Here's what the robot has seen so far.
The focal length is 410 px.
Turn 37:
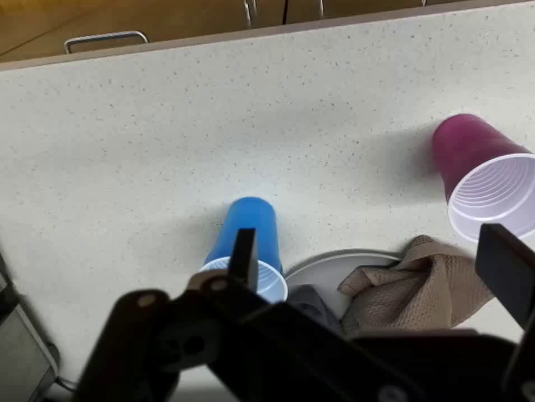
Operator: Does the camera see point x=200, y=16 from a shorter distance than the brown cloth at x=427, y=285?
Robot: No
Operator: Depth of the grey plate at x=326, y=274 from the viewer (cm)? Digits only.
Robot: 54.6
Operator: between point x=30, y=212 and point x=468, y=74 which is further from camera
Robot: point x=30, y=212
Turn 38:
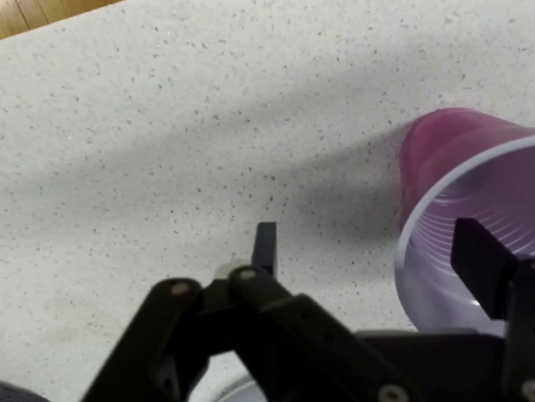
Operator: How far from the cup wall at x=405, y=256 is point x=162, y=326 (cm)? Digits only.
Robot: 8.5
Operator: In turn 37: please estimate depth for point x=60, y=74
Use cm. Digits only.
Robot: 41.4
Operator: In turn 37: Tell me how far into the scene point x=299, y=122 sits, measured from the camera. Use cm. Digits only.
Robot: 42.5
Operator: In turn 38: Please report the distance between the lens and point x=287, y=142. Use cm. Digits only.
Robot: 25.0
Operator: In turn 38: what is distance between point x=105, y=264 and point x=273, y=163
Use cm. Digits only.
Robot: 15.1
